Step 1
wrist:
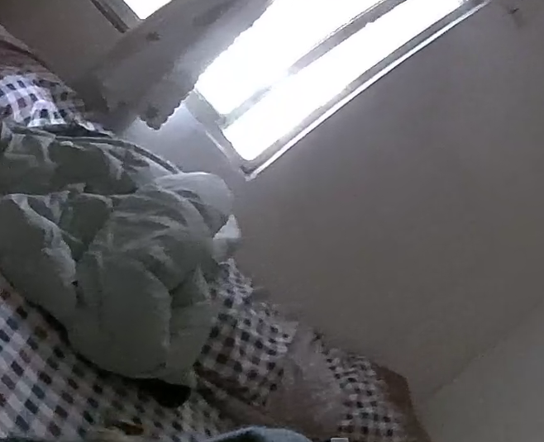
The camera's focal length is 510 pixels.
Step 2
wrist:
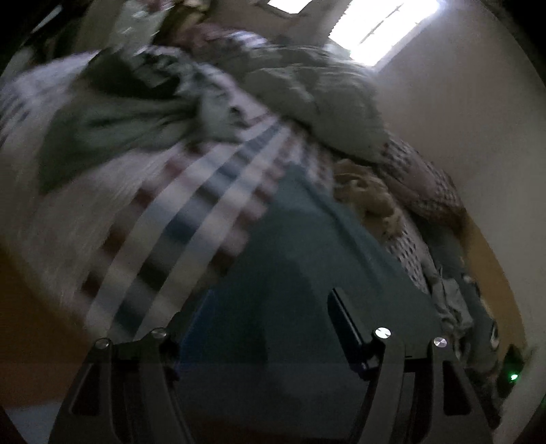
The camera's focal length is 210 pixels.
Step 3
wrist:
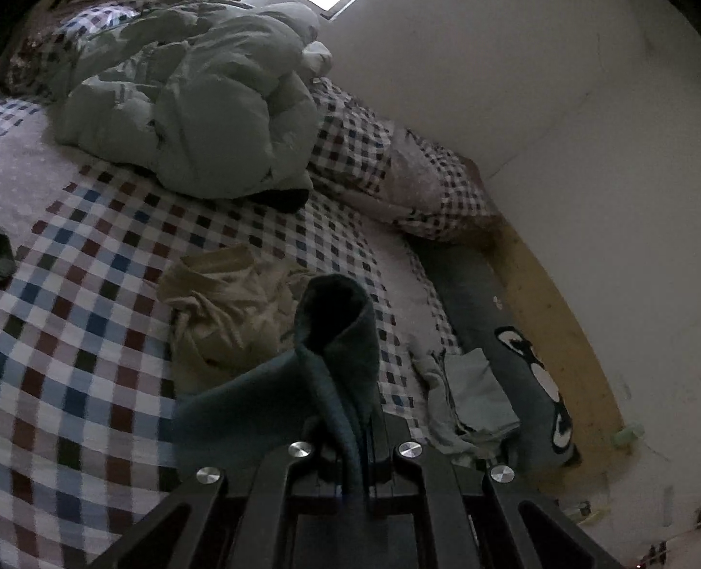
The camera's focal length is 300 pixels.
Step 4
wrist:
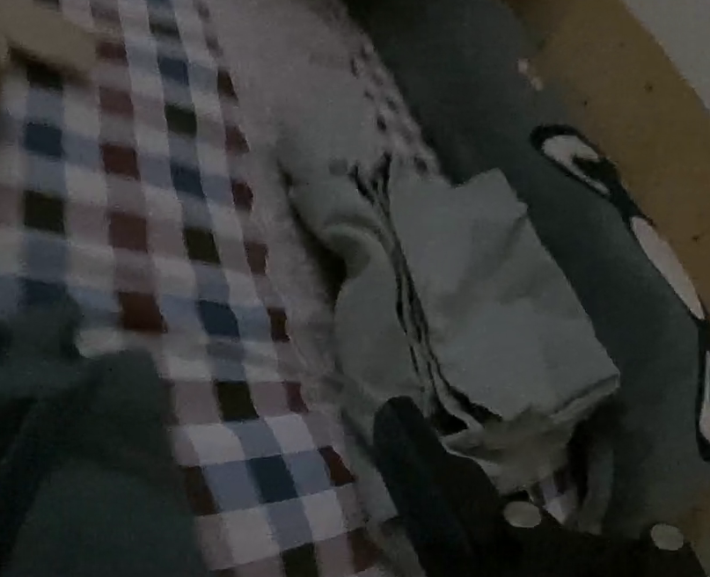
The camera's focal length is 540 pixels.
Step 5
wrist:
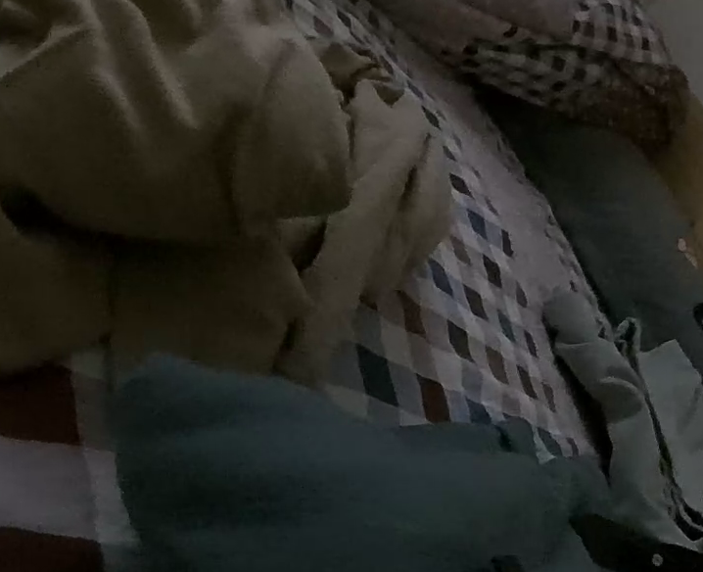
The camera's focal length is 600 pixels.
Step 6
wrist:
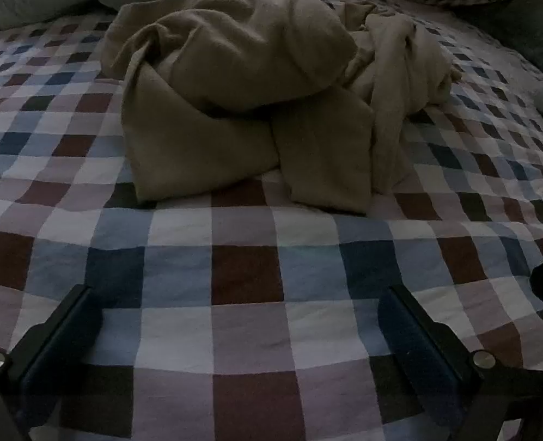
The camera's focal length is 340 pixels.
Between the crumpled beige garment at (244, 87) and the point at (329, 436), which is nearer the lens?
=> point at (329, 436)
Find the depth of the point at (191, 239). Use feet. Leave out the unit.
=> 0.4
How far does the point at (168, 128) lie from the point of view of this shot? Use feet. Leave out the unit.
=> 0.5
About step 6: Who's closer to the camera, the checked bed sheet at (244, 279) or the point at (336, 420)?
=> point at (336, 420)
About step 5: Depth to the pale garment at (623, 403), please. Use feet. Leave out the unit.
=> 1.4
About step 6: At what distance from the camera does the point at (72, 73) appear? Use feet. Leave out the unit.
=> 0.8
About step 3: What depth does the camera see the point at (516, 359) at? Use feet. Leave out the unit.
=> 2.6
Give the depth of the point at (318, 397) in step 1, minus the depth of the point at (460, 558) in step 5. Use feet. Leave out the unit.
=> 4.2
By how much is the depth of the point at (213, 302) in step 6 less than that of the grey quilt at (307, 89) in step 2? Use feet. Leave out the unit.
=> 1.5
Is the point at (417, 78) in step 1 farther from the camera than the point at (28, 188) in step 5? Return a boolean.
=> true
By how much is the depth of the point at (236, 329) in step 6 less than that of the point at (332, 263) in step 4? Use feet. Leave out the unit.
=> 1.0
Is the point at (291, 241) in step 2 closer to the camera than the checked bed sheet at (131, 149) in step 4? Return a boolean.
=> true
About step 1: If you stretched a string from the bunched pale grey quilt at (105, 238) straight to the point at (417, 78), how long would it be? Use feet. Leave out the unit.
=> 4.2
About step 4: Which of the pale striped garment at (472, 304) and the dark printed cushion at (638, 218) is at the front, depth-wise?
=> pale striped garment
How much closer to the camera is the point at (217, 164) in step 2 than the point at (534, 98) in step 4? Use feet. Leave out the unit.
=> 1.6
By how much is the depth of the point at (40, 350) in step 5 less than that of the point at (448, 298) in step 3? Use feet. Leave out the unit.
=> 2.9
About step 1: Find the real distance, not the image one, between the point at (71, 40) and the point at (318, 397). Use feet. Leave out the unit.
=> 4.5
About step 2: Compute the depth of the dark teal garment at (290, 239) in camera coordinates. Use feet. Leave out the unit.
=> 0.7
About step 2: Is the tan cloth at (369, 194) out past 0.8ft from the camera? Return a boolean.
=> true
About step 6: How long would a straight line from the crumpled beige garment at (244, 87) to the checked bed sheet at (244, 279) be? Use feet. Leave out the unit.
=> 0.3
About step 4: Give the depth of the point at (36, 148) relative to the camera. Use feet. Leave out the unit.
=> 0.8
